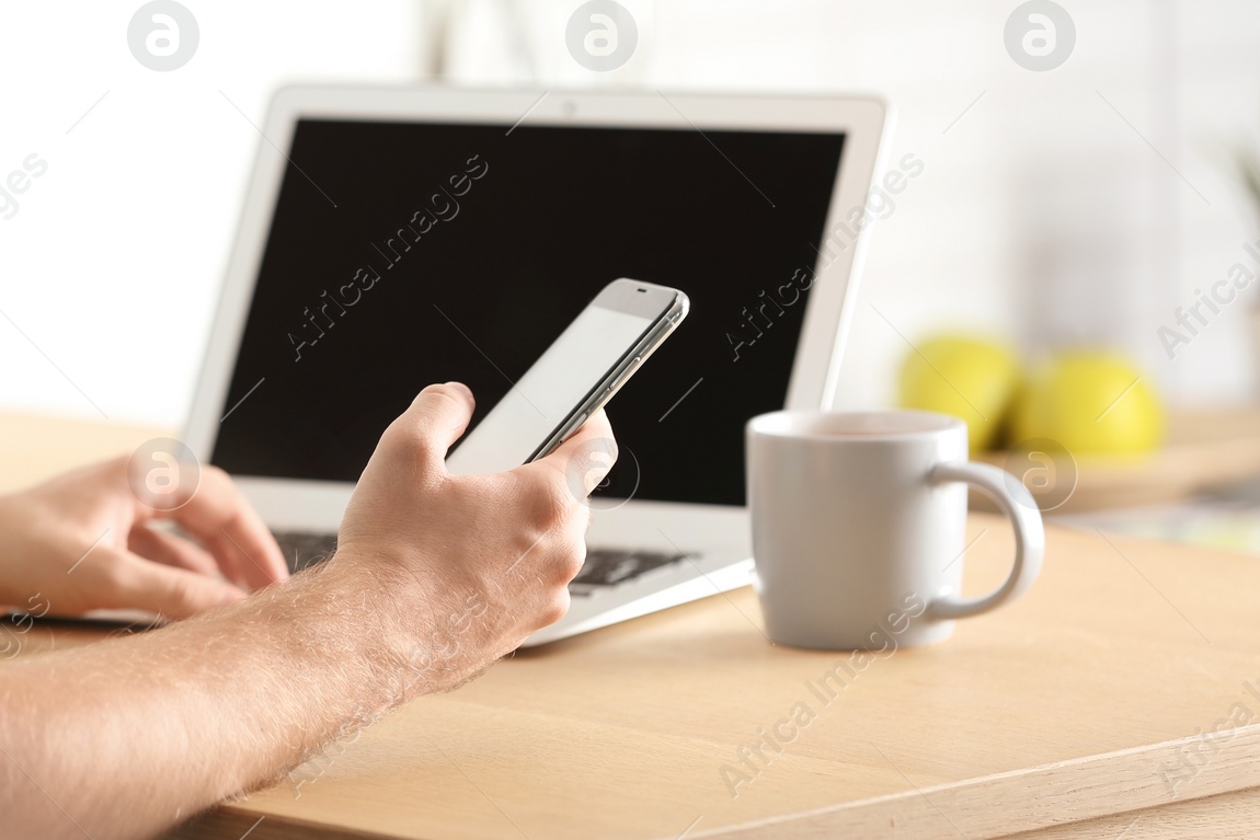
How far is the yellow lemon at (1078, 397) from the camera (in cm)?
296.5
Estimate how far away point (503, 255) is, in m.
2.17
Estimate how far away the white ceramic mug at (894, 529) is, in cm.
198.3
